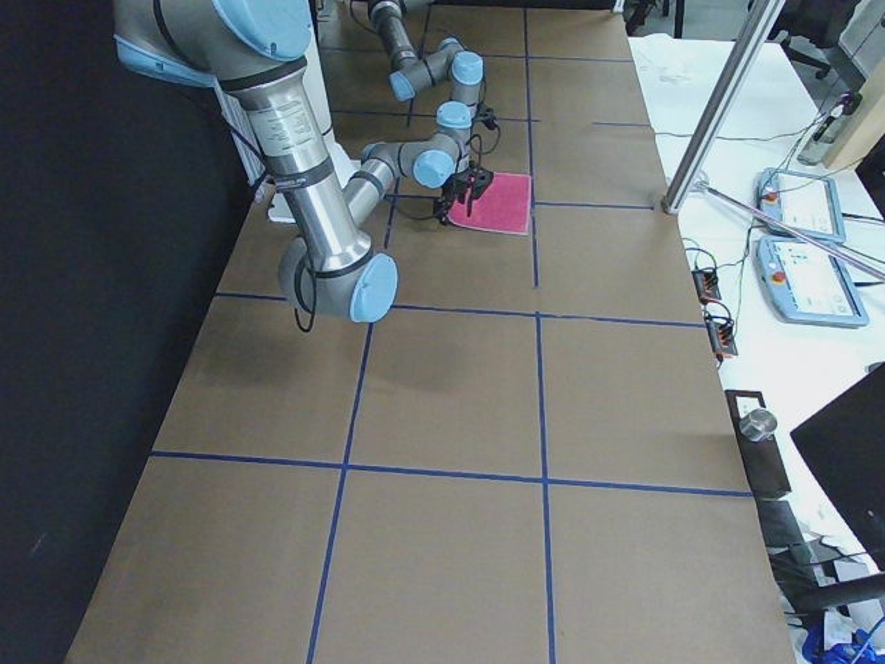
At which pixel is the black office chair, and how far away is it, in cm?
(822, 22), 298.1 cm
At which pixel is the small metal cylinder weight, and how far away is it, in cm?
(761, 423), 108.7 cm
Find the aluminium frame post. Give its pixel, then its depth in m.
(759, 21), 1.017 m
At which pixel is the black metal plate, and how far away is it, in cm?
(764, 462), 106.4 cm
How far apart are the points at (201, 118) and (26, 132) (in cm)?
61.7
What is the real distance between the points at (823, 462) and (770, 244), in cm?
76.5
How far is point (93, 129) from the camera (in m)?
0.90
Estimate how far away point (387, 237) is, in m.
1.39
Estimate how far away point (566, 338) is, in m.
1.20
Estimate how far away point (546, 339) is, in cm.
119.5
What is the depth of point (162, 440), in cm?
104.7
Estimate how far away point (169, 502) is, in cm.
98.0
